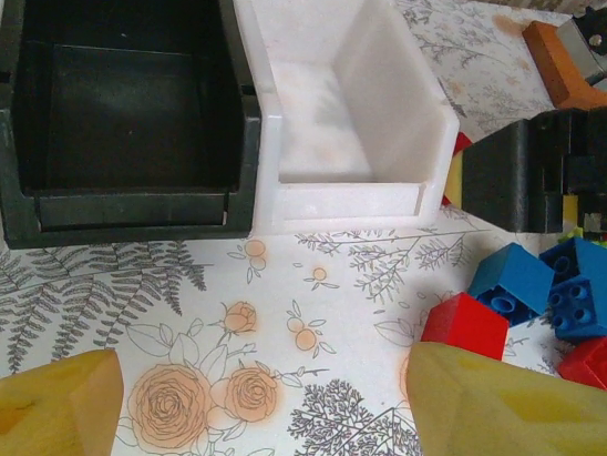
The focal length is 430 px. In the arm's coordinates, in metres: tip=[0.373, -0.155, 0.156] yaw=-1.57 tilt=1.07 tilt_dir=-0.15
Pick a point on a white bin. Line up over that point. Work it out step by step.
White bin: at (361, 125)
Going straight down, the gripper lands at: (189, 440)
Offset right in the picture: about 0.111 m
Offset up in the picture: about 0.213 m
Picture right, in the arm's axes = (cos(yaw), sin(yaw)) = (cos(-1.57), sin(-1.57)) = (0.001, -1.000)
Picture up, in the arm's axes = (-sin(yaw), cos(yaw)) = (1.000, 0.001)
Move = offset right * picture right + offset up * picture up = 0.111 * (0.001, -1.000) + 0.213 * (1.000, 0.001) = (0.213, -0.111) m
New position = tip + move = (0.373, -0.155) + (0.213, -0.111) = (0.586, -0.266) m
Distance to move = sqrt(0.213^2 + (-0.111)^2) = 0.240 m
Lined up already (within 0.02 m)? 0.240 >= 0.02, so no
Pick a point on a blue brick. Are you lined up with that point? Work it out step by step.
Blue brick: at (512, 281)
Going straight down, the gripper lands at: (189, 440)
Offset right in the picture: about 0.184 m
Offset up in the picture: about 0.086 m
Picture right, in the arm's axes = (cos(yaw), sin(yaw)) = (cos(-1.57), sin(-1.57)) = (0.001, -1.000)
Picture up, in the arm's axes = (-sin(yaw), cos(yaw)) = (1.000, 0.001)
Move = offset right * picture right + offset up * picture up = 0.184 * (0.001, -1.000) + 0.086 * (1.000, 0.001) = (0.086, -0.184) m
New position = tip + move = (0.373, -0.155) + (0.086, -0.184) = (0.459, -0.339) m
Distance to move = sqrt(0.086^2 + (-0.184)^2) = 0.203 m
Lined up (within 0.02 m)? 0.203 >= 0.02, so no
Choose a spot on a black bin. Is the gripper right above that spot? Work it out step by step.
Black bin: at (123, 107)
Going straight down, the gripper lands at: (189, 440)
Offset right in the picture: about -0.062 m
Offset up in the picture: about 0.196 m
Picture right, in the arm's axes = (cos(yaw), sin(yaw)) = (cos(-1.57), sin(-1.57)) = (0.001, -1.000)
Picture up, in the arm's axes = (-sin(yaw), cos(yaw)) = (1.000, 0.001)
Move = offset right * picture right + offset up * picture up = -0.062 * (0.001, -1.000) + 0.196 * (1.000, 0.001) = (0.196, 0.062) m
New position = tip + move = (0.373, -0.155) + (0.196, 0.062) = (0.569, -0.093) m
Distance to move = sqrt(0.196^2 + 0.062^2) = 0.206 m
Lined up (within 0.02 m)? 0.206 >= 0.02, so no
